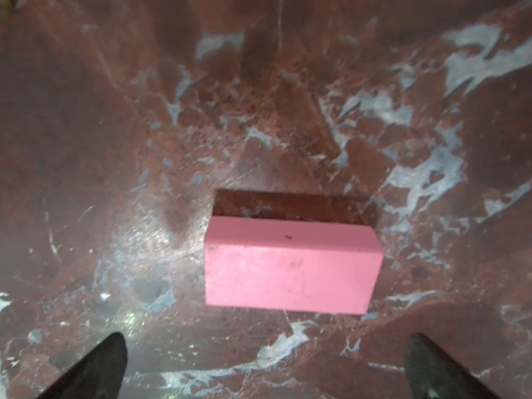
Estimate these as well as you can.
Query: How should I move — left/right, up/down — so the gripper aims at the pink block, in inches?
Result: 0.1 right, then 0.8 up
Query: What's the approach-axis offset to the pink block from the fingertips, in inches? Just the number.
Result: 0.5
